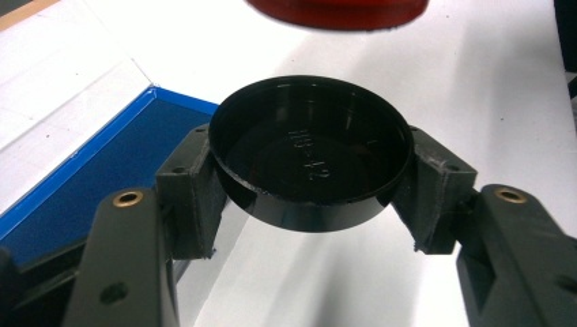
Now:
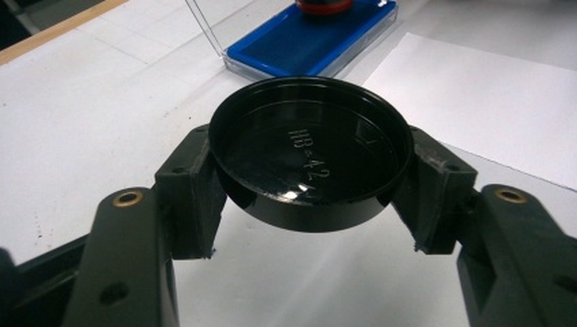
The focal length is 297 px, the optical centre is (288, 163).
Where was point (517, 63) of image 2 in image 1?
hidden
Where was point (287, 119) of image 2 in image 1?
moved
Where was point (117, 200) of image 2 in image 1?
on the gripper
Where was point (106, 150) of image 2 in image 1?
out of view
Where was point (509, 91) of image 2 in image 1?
[433, 277]
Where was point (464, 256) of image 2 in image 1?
on the gripper
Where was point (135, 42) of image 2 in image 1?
out of view
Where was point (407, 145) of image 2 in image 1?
on the gripper
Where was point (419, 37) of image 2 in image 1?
hidden
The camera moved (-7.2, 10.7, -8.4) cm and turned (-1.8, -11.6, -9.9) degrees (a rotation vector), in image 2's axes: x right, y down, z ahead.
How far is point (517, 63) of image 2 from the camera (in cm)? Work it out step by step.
Match in image 1: hidden, so can't triangulate
Depth by eye ≈ 21.5 cm
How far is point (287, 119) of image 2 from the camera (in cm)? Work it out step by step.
Match in image 1: it moved, so can't triangulate
Depth by eye ≈ 12.5 cm
